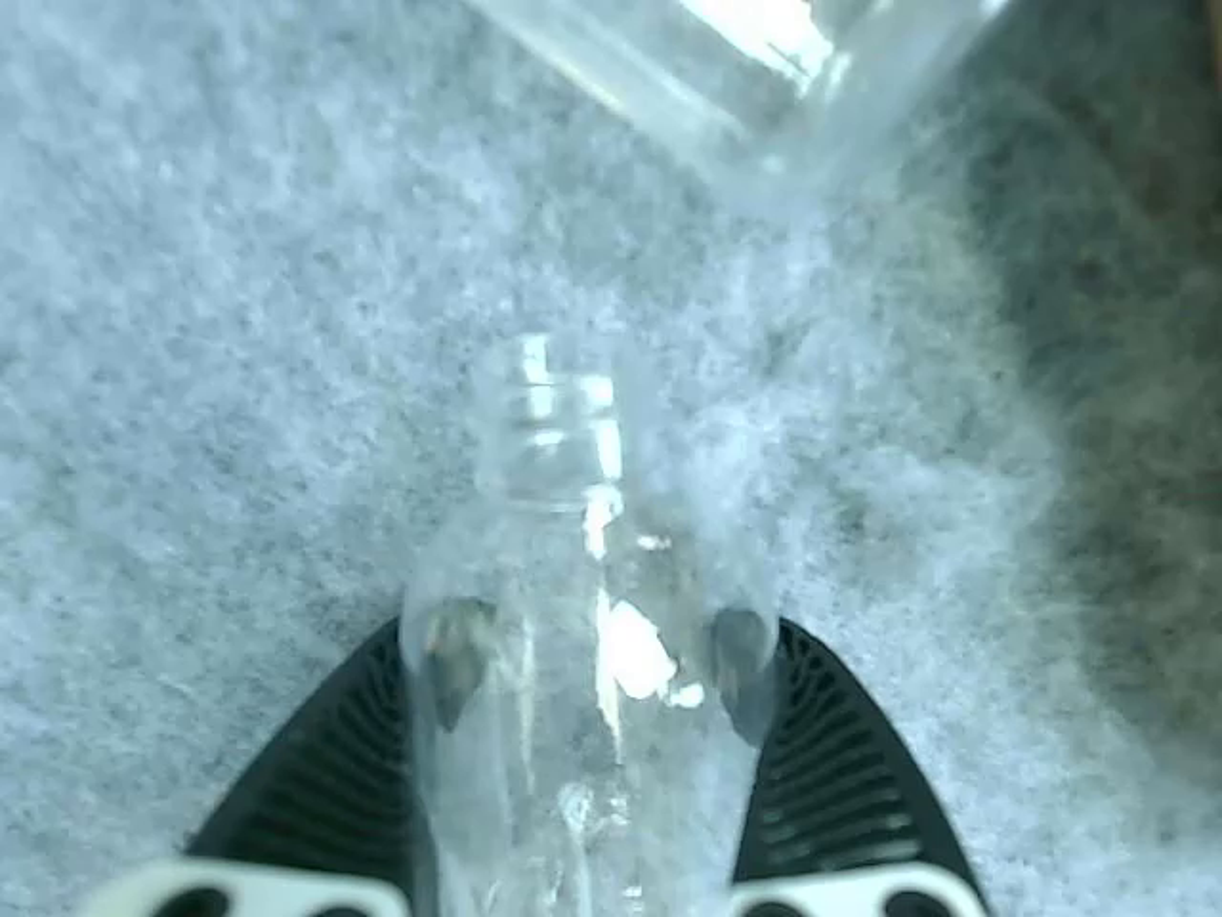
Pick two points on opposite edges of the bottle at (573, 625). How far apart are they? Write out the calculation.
True span: about 4.7 cm
Opposite edges: (401, 625), (776, 625)
Apparent span = 776 - 401 = 375 px
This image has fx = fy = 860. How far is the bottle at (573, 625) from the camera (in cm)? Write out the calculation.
Distance = focal length * true span / apparent span = 860 * 4.7 / 375 = 10.8 cm
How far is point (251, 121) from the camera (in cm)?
9.4
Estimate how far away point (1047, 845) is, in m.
0.132
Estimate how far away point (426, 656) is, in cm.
10.1
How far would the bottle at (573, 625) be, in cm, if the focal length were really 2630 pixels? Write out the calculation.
Distance = focal length * true span / apparent span = 2630 * 4.7 / 375 = 33.0 cm
